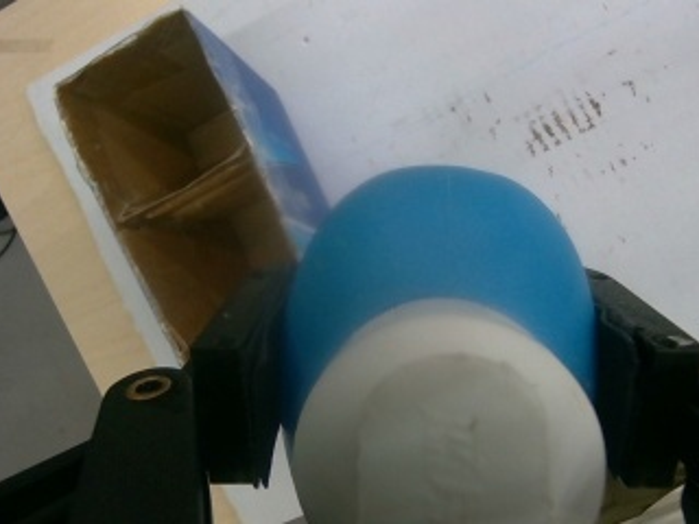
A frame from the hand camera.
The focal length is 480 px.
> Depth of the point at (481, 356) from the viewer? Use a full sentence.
The distance from the camera to the point at (481, 356) is 6.1 cm.
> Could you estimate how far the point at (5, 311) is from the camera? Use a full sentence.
The camera sees the point at (5, 311) at a depth of 128.1 cm.
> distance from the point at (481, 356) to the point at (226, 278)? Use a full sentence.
Measured point to point, the point at (481, 356) and the point at (226, 278) are 36.3 cm apart.
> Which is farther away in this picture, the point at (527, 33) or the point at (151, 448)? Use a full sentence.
From the camera's viewpoint, the farther of the point at (527, 33) and the point at (151, 448) is the point at (527, 33).
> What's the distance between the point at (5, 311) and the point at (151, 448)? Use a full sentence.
The distance separating the point at (5, 311) and the point at (151, 448) is roughly 150.1 cm.
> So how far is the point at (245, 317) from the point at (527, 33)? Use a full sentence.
The point at (527, 33) lies at a distance from the point at (245, 317) of about 42.5 cm.
